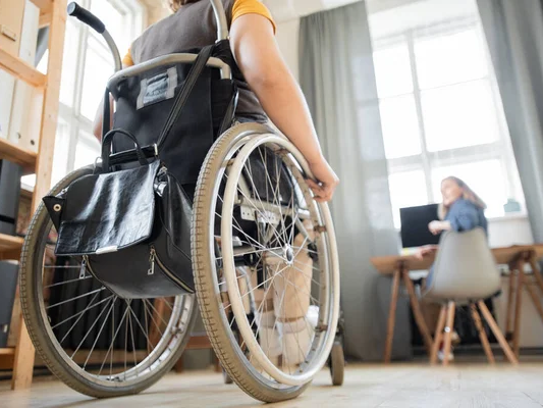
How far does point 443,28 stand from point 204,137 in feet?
11.1

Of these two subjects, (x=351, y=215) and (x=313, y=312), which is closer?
(x=313, y=312)

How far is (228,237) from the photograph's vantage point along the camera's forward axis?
0.73 meters

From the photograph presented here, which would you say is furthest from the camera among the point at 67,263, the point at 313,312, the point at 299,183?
the point at 67,263

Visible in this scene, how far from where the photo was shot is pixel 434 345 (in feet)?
7.98

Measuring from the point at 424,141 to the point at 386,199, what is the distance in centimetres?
66

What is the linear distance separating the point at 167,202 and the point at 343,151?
2676 millimetres

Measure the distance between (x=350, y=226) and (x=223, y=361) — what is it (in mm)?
2548

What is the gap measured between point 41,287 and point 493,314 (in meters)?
2.76

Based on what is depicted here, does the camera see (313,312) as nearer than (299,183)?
No

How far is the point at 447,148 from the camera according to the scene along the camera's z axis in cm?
332

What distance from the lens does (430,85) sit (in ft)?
11.4

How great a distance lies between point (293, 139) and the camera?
1.01 m

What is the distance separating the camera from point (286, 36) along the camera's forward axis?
3.78m

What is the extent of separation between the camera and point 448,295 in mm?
2293

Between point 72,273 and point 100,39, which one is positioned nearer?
point 72,273

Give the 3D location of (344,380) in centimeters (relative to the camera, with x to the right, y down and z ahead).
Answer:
(25, 59, 141)

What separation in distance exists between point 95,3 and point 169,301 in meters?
2.06

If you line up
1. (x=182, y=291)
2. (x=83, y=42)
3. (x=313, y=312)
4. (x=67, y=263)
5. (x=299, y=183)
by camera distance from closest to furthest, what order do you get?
1. (x=182, y=291)
2. (x=299, y=183)
3. (x=313, y=312)
4. (x=67, y=263)
5. (x=83, y=42)

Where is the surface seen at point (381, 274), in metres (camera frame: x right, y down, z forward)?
(0.78, 0.50, 2.98)

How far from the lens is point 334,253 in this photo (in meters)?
1.12

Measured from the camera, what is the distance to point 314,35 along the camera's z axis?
3624 mm

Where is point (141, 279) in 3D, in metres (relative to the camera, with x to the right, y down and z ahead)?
(-0.25, 0.15, 0.82)
